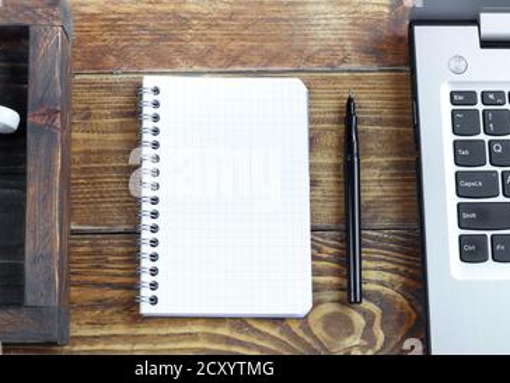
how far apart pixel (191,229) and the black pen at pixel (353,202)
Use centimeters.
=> 10.1
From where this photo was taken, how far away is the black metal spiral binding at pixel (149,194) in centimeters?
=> 81.4
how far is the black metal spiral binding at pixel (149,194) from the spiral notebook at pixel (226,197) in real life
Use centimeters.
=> 4.8
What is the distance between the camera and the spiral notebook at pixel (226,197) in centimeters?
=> 81.4
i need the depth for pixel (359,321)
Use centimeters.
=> 81.1
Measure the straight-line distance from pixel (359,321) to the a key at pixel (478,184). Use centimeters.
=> 11.1
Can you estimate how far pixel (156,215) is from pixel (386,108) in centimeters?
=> 16.0
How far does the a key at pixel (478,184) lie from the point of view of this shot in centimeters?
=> 79.3
